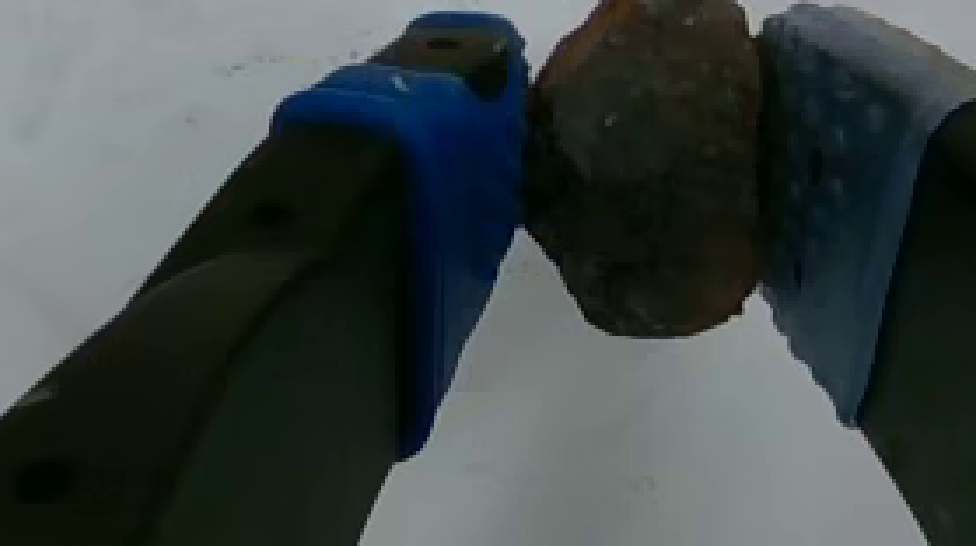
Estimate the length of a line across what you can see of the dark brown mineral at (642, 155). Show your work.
Actual size ≈ 2.2 cm
Opposite edges: (526, 155), (757, 155)
Size in the image = 757 - 526 = 231 px
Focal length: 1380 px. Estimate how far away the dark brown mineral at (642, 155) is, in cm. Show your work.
Distance = focal length · actual size / size in the image = 1380 · 2.2 / 231 = 13.1 cm
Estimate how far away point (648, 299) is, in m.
0.133
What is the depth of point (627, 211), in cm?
13.0
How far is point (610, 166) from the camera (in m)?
0.129
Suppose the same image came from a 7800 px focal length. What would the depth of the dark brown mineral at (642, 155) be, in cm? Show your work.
Distance = focal length · actual size / size in the image = 7800 · 2.2 / 231 = 74.3 cm
